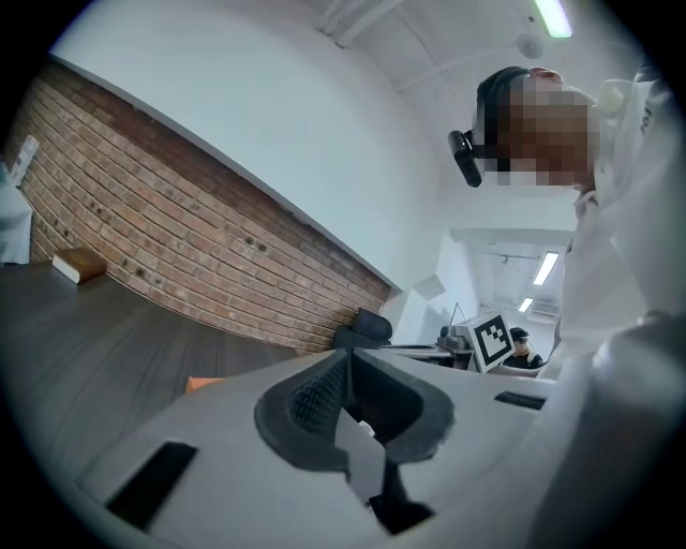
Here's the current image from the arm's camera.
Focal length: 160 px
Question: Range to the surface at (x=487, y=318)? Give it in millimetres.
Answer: 164 millimetres

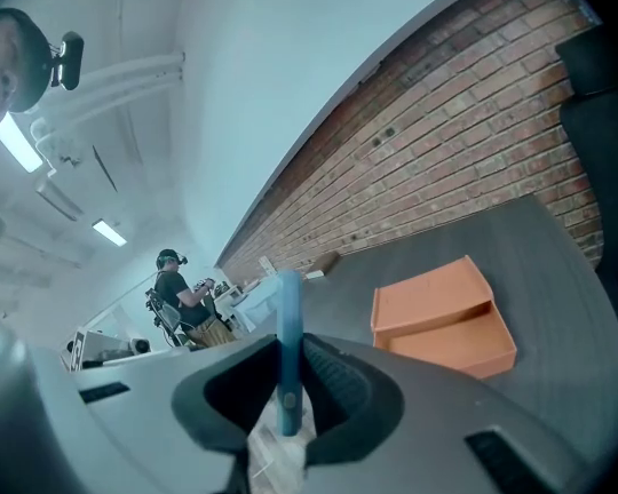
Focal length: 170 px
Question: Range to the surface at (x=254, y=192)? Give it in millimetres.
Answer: 1138 millimetres

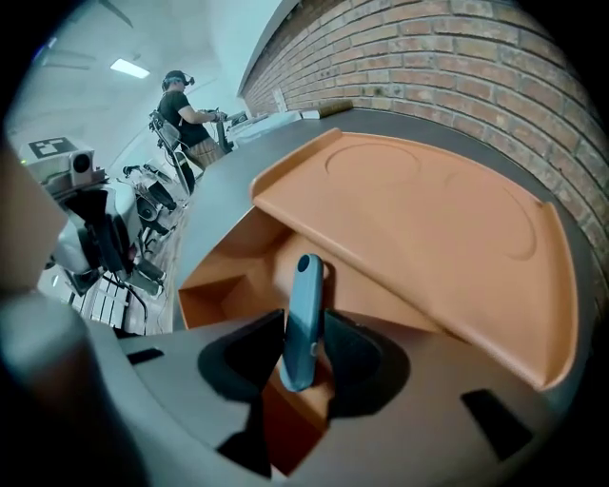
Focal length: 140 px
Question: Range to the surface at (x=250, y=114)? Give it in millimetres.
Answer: 2346 millimetres

